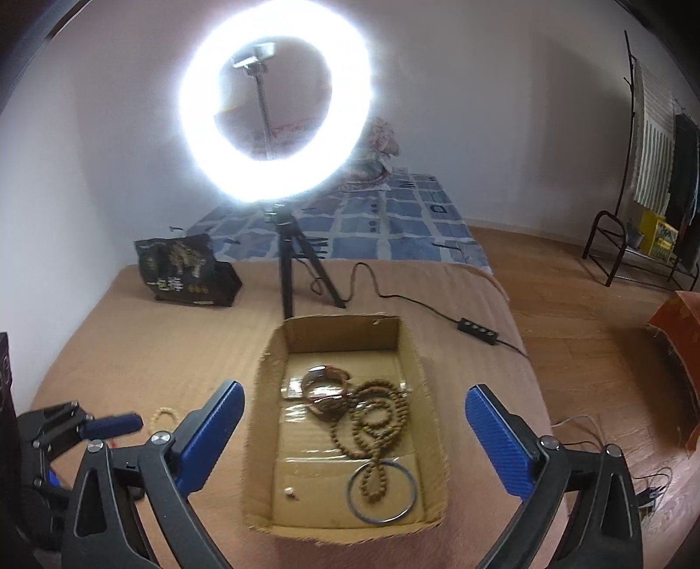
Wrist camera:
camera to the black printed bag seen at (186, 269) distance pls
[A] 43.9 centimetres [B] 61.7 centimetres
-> A
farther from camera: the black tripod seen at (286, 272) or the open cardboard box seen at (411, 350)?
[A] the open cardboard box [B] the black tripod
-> B
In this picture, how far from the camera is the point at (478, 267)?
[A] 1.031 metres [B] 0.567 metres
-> B
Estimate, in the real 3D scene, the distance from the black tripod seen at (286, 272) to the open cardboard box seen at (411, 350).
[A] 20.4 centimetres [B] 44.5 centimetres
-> A
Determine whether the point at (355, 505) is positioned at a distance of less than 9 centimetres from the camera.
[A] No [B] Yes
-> A
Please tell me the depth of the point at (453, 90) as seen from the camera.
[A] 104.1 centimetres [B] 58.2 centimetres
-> A
